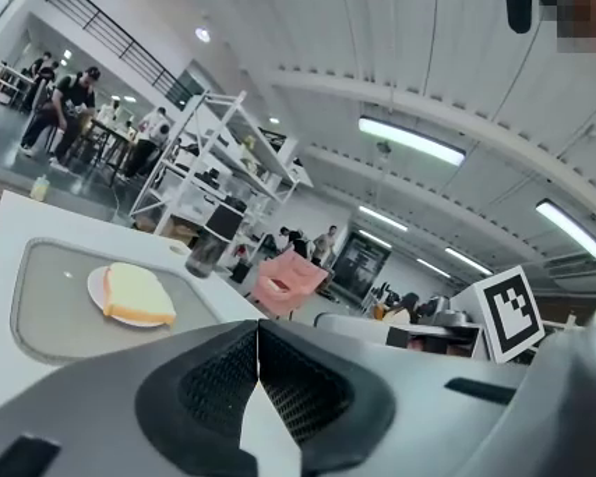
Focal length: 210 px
Q: Point (103, 320) or the bread at pixel (144, 297), farther from camera?
A: The bread at pixel (144, 297).
Q: Point (426, 76) or point (352, 120), farther from camera?
A: Point (352, 120).
Q: Point (311, 148) or point (179, 218), farther from camera?
A: Point (311, 148).
Q: Point (338, 91) or point (440, 176), farther from camera?
A: Point (440, 176).
Q: How far is point (440, 176) to point (426, 76)? Report lengths in cm. A rough figure will do. Say it as you would aloud.
A: One hundred seventy-one centimetres.
Q: distance from point (338, 91) to the bread at pixel (144, 297)? Report lengths in cm. A rough figure will do. Say it as you would aloud.
A: Two hundred fifty-nine centimetres.
